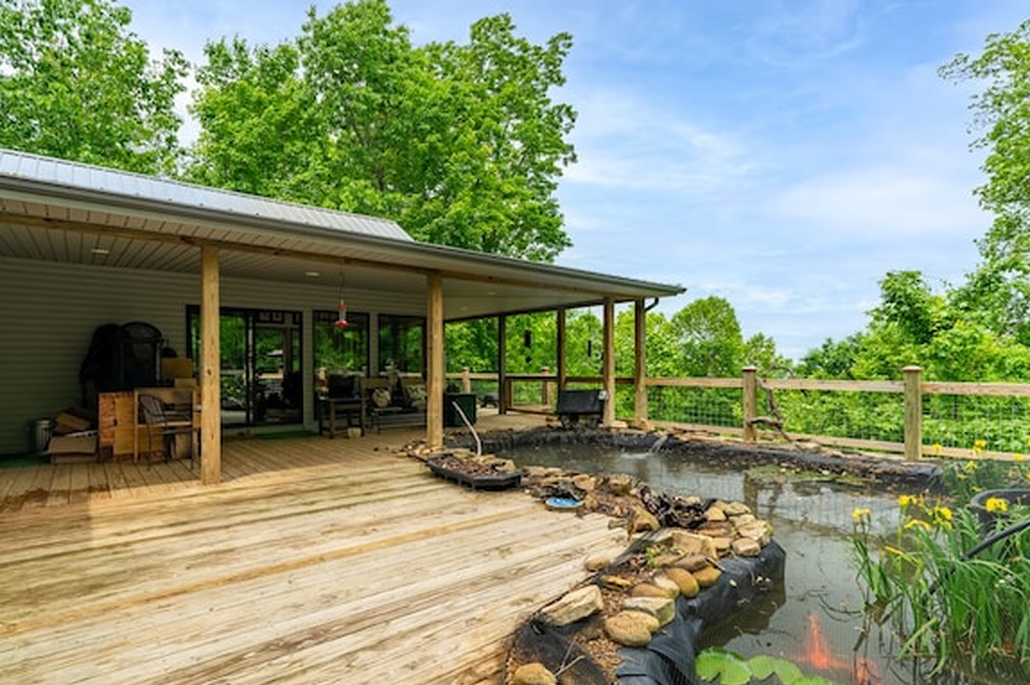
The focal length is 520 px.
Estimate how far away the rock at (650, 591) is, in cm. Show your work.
Edges: (630, 591), (674, 593)
Physical span: about 21.1 cm
Span in the image = sqrt((674 - 630)^2 + (593 - 591)^2) = 44 px
Distance = focal length * physical span / span in the image = 520 * 21.1 / 44 = 249.4 cm
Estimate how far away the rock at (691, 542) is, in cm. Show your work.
Edges: (671, 538), (715, 549)
Physical span: about 27.9 cm
Span in the image = sqrt((715 - 671)^2 + (549 - 538)^2) = 45 px
Distance = focal length * physical span / span in the image = 520 * 27.9 / 45 = 322.4 cm
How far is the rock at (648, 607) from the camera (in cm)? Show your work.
Edges: (625, 598), (672, 619)
Physical span: about 23.2 cm
Span in the image = sqrt((672 - 625)^2 + (619 - 598)^2) = 51 px
Distance = focal length * physical span / span in the image = 520 * 23.2 / 51 = 236.5 cm
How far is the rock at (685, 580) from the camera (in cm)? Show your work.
Edges: (673, 565), (696, 595)
Physical span: about 19.6 cm
Span in the image = sqrt((696 - 673)^2 + (595 - 565)^2) = 38 px
Distance = focal length * physical span / span in the image = 520 * 19.6 / 38 = 268.2 cm
